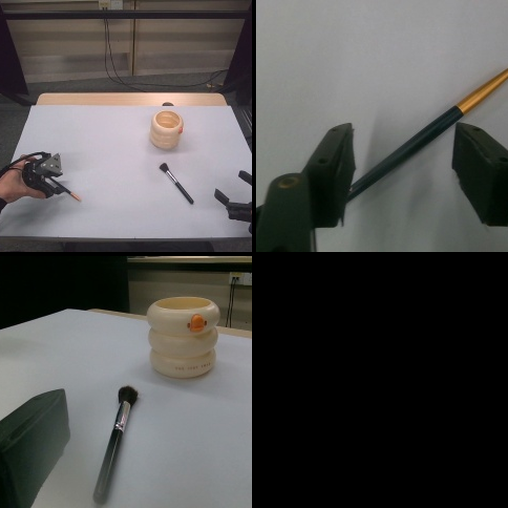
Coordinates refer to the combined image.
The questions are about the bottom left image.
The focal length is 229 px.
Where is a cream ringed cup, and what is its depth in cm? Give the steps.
Position in the image: (183, 339)
Opposite edges: (148, 338), (216, 338)
Size in the image = 216 − 148 = 68 px
Real size ≈ 9.7 cm
Distance = focal length × real size ÷ size in the image = 229 × 9.7 ÷ 68 = 32.7 cm
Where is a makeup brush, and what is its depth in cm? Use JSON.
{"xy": [115, 440], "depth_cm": 22.9}
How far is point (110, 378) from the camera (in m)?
0.350
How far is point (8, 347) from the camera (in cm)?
47.5
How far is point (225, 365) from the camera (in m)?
0.370
